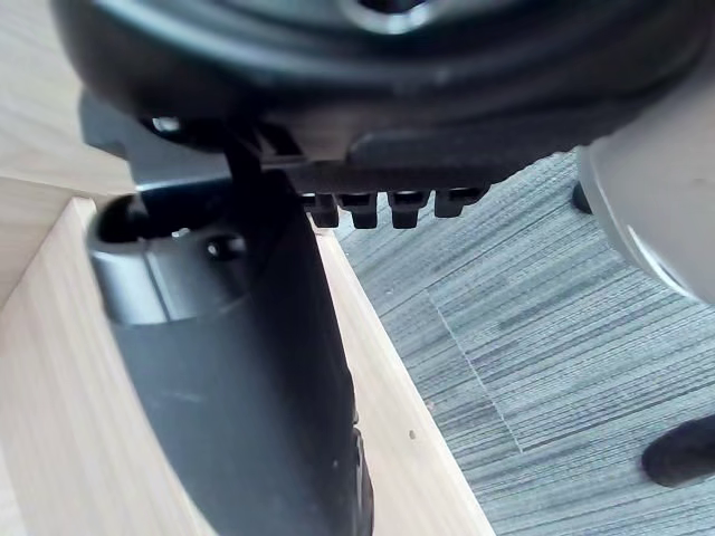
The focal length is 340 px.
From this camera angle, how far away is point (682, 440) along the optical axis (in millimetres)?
451

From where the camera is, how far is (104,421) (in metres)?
0.273

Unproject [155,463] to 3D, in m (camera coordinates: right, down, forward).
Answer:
(-0.156, 0.143, 0.249)

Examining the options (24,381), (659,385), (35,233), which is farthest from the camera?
(659,385)

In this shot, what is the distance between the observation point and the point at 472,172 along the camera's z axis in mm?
74

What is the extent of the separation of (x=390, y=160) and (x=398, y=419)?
0.583 meters

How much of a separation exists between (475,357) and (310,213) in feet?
1.778

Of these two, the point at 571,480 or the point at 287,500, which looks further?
the point at 571,480

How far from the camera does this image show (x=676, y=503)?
1.485 feet

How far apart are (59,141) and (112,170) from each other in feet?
0.156

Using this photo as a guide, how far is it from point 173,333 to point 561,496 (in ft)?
2.202

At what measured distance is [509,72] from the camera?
0.042m

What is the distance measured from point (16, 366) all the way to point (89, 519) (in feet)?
0.621

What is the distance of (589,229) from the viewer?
1.636ft

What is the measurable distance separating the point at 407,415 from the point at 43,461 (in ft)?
1.539

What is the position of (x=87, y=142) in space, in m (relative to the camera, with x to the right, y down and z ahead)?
(-0.040, -0.019, 0.048)

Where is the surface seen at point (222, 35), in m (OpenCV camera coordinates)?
(-0.016, -0.026, 0.037)

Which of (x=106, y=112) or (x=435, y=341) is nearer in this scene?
(x=106, y=112)

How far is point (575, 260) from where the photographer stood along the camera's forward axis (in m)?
0.507

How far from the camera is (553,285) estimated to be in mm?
521

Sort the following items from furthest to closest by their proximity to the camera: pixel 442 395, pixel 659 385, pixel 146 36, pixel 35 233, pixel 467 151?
pixel 442 395 → pixel 659 385 → pixel 35 233 → pixel 467 151 → pixel 146 36

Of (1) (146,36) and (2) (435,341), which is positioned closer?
(1) (146,36)

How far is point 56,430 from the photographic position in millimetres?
313
